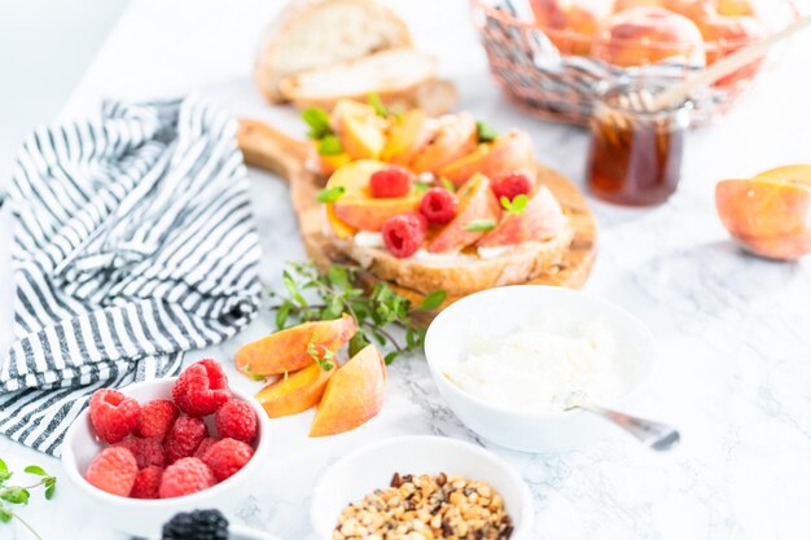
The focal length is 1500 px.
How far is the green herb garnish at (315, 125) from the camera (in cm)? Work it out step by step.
Endpoints: (310, 107), (321, 139)
Physical size ≈ 2.4 cm
Apparent size = √((321 − 310)² + (139 − 107)²) = 34 px
Distance = focal length × physical size ÷ apparent size = 1500 × 2.4 ÷ 34 = 105.9 cm
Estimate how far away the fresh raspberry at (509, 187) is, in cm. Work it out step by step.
Endpoints: (491, 186), (532, 186)
Physical size ≈ 2.5 cm
Apparent size = 532 − 491 = 41 px
Distance = focal length × physical size ÷ apparent size = 1500 × 2.5 ÷ 41 = 91.5 cm
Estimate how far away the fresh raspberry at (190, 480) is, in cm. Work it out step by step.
Endpoints: (158, 492), (215, 480)
Physical size ≈ 2.8 cm
Apparent size = √((215 − 158)² + (492 − 480)²) = 58 px
Distance = focal length × physical size ÷ apparent size = 1500 × 2.8 ÷ 58 = 72.4 cm
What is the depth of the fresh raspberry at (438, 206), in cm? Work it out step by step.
Endpoints: (418, 206), (457, 206)
Physical size ≈ 2.4 cm
Apparent size = 457 − 418 = 39 px
Distance = focal length × physical size ÷ apparent size = 1500 × 2.4 ÷ 39 = 92.3 cm
